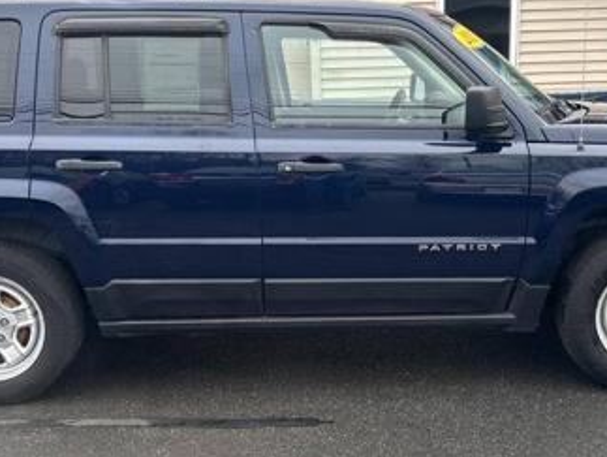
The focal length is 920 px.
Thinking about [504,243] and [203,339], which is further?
[203,339]

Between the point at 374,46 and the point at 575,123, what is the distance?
101cm

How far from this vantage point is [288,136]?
417 cm

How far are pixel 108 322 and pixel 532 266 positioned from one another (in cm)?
201

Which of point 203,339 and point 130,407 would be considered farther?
point 203,339

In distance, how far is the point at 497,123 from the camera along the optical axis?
4026 mm

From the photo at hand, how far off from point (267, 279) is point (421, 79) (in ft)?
3.82

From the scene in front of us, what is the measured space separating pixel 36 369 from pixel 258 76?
174 cm

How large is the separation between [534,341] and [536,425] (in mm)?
1198

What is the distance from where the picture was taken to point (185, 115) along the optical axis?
4.21 meters

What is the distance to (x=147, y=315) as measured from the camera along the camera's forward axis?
438 centimetres

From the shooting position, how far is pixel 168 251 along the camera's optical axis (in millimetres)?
4227

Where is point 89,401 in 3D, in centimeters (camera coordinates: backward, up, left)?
(-450, -84, 104)

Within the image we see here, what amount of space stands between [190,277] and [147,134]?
0.68 metres

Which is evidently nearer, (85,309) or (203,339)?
(85,309)

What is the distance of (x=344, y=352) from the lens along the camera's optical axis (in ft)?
16.7

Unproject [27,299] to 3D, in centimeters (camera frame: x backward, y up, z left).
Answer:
(-436, -34, 130)

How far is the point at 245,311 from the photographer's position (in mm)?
4371

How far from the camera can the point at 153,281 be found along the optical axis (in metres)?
4.28

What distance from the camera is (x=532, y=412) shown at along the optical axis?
4214 mm

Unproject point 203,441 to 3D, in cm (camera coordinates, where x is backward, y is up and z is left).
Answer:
(-402, -93, 43)
